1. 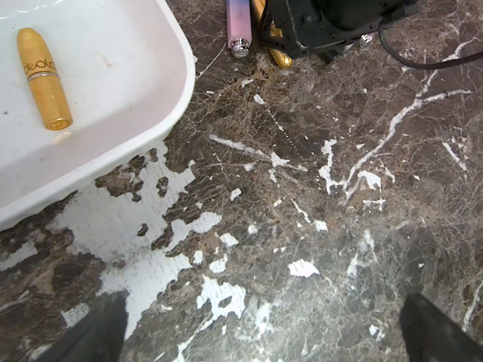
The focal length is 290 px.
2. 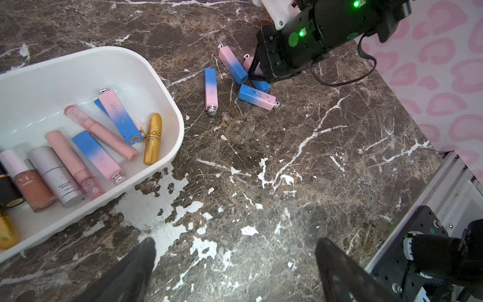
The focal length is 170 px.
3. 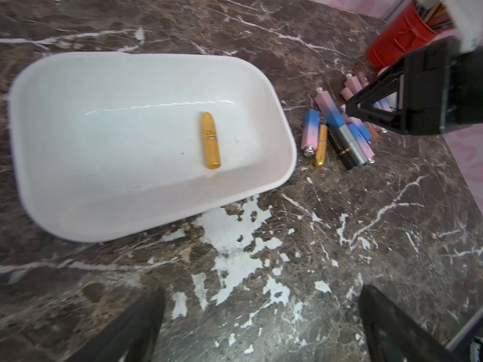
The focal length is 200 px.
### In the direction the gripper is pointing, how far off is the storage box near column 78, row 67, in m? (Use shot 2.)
Around 0.171 m

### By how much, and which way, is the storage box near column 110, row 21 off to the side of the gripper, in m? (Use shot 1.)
0.131 m left

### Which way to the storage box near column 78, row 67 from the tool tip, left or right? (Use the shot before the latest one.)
Left

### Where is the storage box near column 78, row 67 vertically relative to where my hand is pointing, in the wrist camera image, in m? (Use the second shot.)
0.078 m up

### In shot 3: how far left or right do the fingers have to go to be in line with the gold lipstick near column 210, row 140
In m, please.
0.067 m left

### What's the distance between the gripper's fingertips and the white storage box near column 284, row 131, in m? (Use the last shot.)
Around 0.195 m

